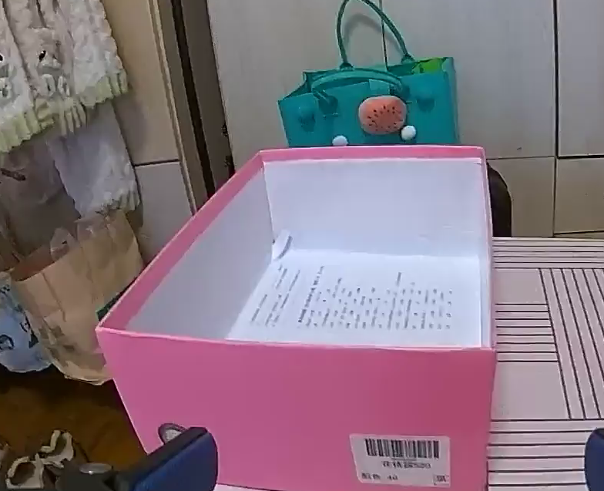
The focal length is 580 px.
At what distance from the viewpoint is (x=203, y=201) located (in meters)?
1.486

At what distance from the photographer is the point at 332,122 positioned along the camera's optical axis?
994 millimetres

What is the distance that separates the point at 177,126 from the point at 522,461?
1.229 meters

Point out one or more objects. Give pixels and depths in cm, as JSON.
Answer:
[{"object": "open pink box", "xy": [303, 394], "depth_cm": 26.5}, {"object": "teal bag", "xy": [369, 105], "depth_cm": 94.5}]

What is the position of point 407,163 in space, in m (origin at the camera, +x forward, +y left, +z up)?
(0.492, -0.090, 0.073)

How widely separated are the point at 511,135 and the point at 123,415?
1.177 m

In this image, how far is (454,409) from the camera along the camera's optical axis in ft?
0.810

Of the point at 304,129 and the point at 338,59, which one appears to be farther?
the point at 338,59

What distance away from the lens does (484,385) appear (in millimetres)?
237

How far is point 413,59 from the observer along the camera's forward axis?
1108 mm

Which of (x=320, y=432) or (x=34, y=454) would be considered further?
(x=34, y=454)

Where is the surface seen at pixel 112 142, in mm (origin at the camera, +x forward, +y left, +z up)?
(1353, 472, 256)

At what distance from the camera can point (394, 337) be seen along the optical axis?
1.394 feet

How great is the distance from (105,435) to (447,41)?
4.015 feet

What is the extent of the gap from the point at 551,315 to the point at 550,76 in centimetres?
83.1

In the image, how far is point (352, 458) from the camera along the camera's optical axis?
278 mm

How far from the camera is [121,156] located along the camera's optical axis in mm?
1380

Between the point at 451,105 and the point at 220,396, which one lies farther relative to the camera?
the point at 451,105
